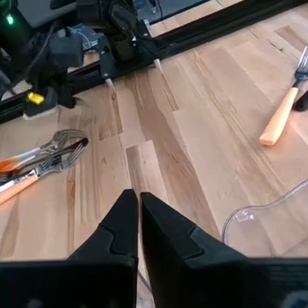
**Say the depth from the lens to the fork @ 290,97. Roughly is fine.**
around 15 inches

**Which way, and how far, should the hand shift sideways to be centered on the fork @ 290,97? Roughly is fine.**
right: 9 inches

